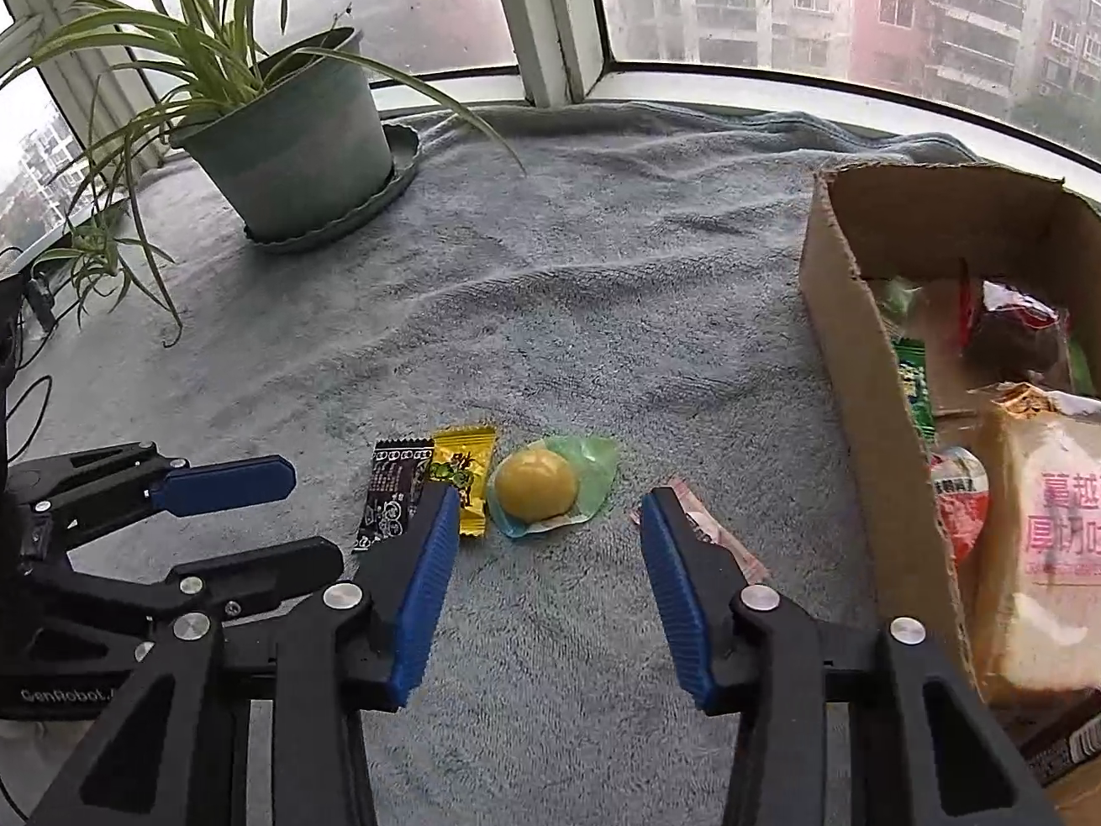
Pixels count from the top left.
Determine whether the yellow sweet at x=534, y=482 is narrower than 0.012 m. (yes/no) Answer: No
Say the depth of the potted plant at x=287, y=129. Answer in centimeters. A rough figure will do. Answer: 25
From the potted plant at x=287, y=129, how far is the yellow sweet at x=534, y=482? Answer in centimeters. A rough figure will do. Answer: 24
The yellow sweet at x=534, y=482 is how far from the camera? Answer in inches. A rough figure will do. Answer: 7
